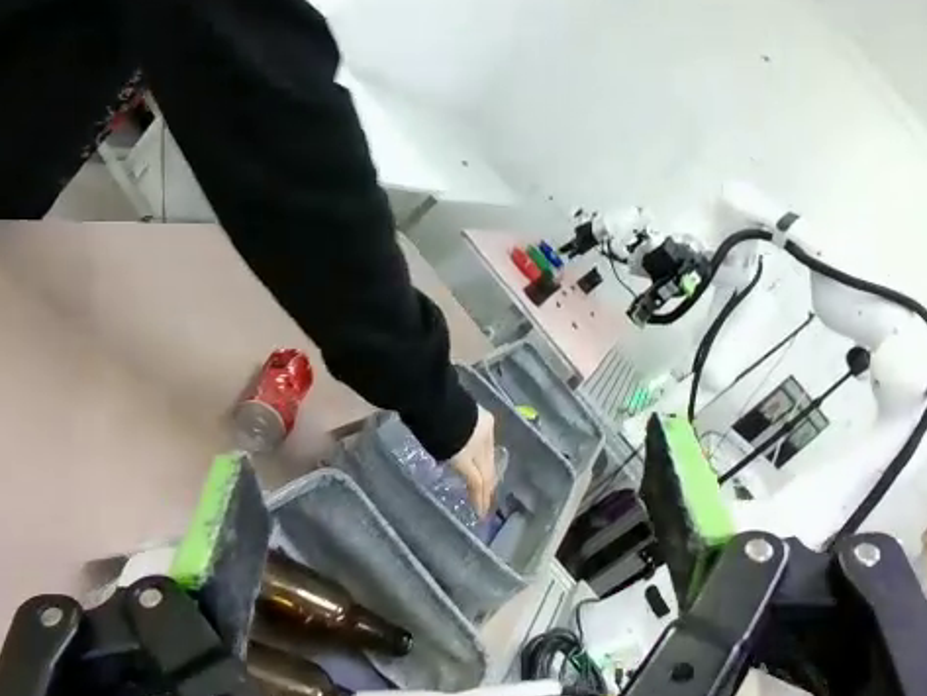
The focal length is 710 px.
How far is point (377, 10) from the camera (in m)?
2.43
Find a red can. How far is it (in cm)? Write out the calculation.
Position in the image: (269, 406)
Edges: (250, 388), (296, 411)
Span in pixels = sqrt((296 - 250)**2 + (411 - 388)**2) = 51 px
Physical span ~ 4.6 cm
Depth = focal length * physical span / span in pixels = 710 * 4.6 / 51 = 64.0 cm
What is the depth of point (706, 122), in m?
3.34
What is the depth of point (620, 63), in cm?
345.9
